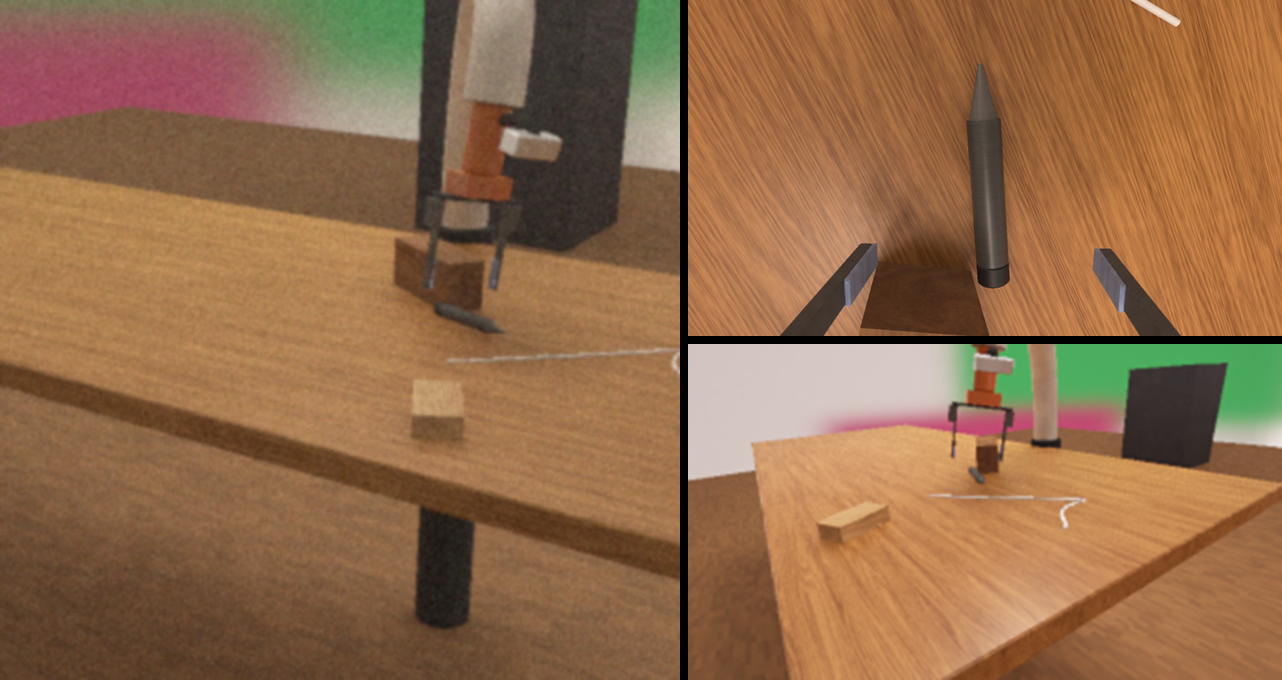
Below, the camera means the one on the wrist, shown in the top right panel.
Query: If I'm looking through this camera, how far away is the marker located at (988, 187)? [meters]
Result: 0.185 m
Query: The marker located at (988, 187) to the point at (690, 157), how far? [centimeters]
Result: 13.5 cm
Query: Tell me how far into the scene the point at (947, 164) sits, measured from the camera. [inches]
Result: 7.7 in
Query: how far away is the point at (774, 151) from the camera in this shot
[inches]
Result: 7.2 in
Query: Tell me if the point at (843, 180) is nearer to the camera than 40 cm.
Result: Yes
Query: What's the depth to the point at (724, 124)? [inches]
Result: 7.0 in
